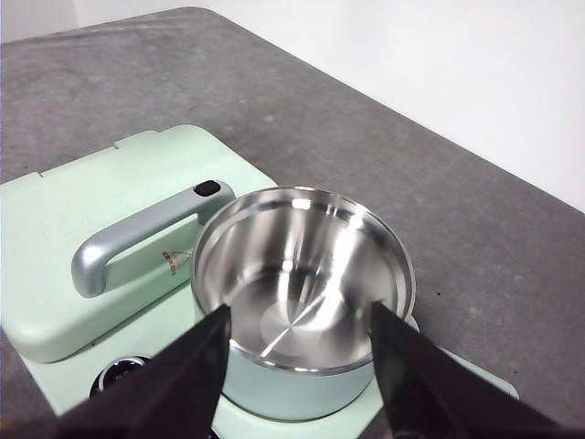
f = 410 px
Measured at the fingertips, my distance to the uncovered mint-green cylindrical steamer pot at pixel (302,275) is 24.3 cm.
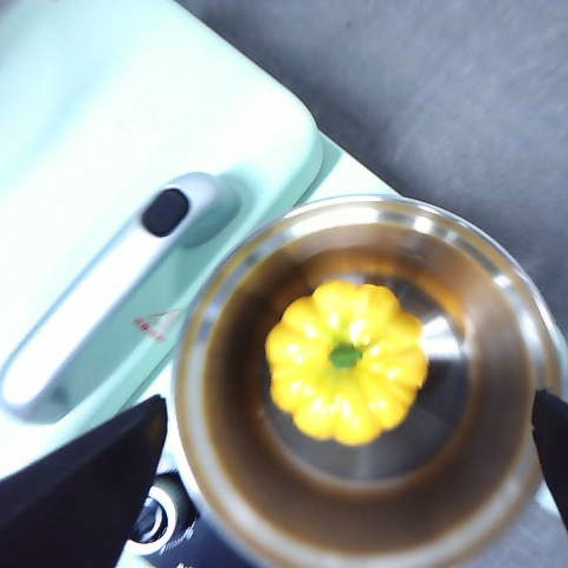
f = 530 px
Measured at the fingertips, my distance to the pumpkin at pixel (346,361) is 11.9 cm.
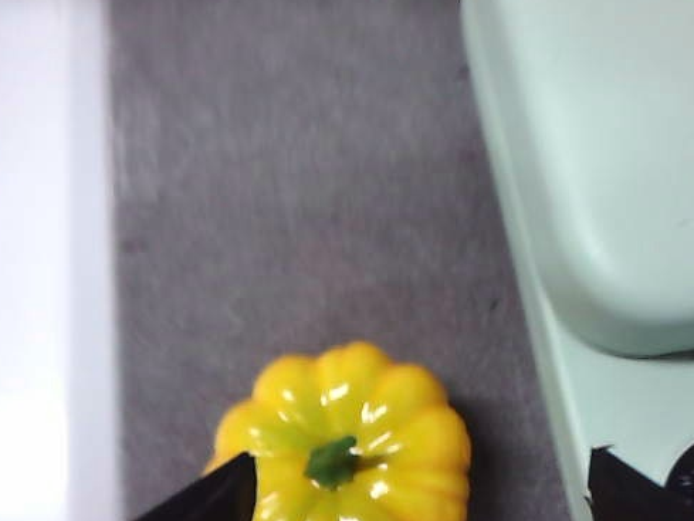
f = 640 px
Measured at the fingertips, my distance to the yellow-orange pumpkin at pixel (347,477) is 6.2 cm.
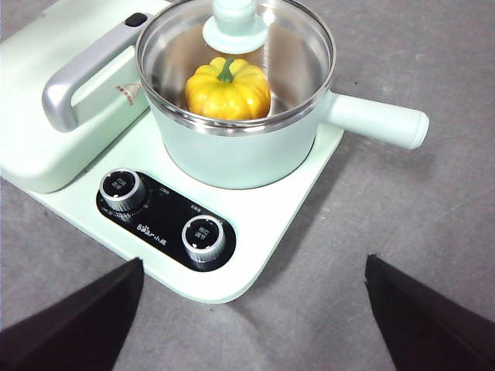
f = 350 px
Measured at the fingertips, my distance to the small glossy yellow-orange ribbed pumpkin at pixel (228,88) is 22.4 cm.
